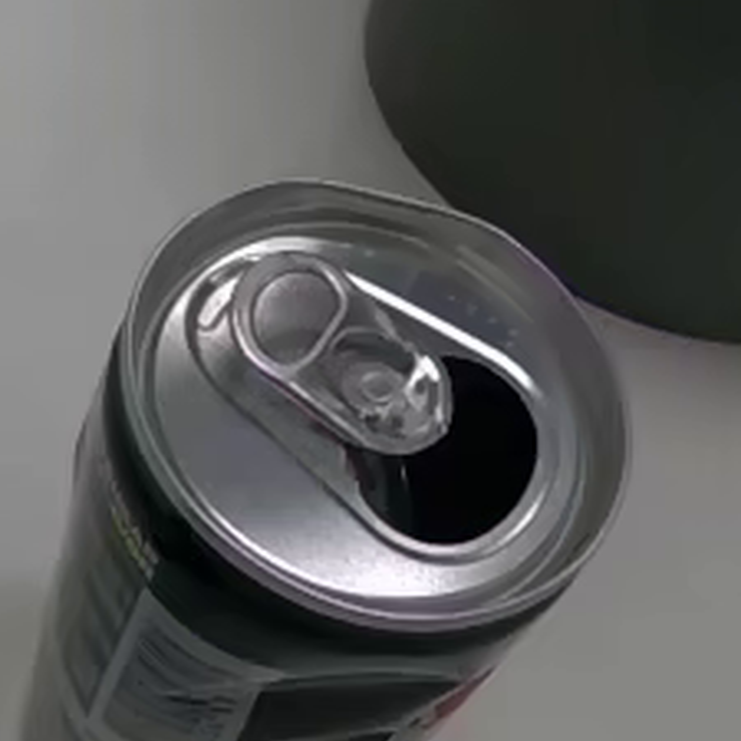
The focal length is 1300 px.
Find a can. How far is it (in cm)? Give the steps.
Position in the image: (304, 485)
Edges: (77, 476), (517, 634)
Size in pixels = √((517 - 77)² + (634 - 476)²) = 468 px
Actual size ≈ 4.8 cm
Distance = focal length × actual size / size in pixels = 1300 × 4.8 / 468 = 13.3 cm
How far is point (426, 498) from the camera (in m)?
0.127
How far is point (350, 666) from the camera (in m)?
0.124
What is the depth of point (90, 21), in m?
0.304
